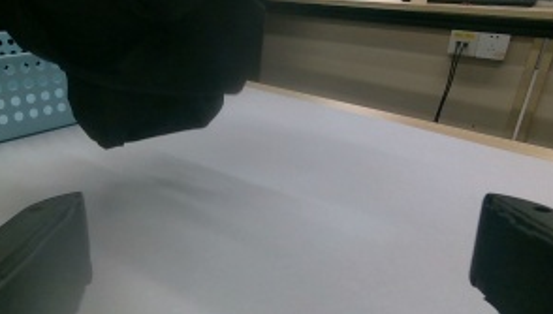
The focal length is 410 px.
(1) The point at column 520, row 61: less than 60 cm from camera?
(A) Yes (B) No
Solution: B
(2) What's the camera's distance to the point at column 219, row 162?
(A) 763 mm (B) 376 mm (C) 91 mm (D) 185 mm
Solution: B
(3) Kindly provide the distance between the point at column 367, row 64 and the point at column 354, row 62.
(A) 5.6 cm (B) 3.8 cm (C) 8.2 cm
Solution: A
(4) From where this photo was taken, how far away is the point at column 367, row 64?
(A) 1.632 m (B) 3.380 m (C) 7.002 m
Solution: A
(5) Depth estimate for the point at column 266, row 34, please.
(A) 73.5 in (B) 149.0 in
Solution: A
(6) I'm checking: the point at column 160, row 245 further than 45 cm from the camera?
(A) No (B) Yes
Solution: A
